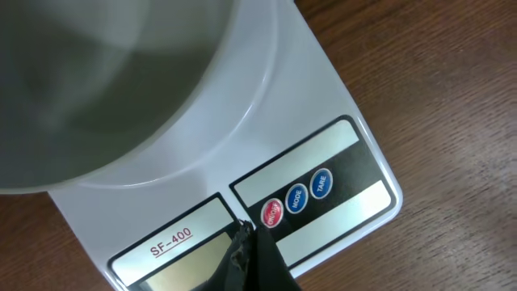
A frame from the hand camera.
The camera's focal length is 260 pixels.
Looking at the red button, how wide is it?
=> 0.4 inches
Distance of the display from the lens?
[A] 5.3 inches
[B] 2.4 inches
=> [A]
